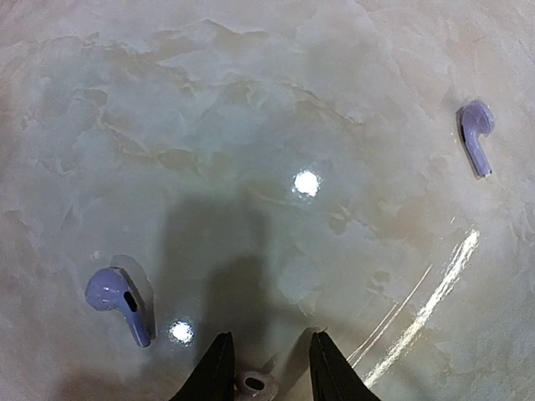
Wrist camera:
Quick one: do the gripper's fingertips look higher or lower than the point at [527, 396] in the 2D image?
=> higher
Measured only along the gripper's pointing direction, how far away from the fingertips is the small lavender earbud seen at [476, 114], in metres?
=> 0.035m
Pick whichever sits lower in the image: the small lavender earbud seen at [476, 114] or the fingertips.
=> the fingertips
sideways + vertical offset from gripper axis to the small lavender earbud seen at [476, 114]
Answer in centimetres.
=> right 8.4cm and up 8.0cm
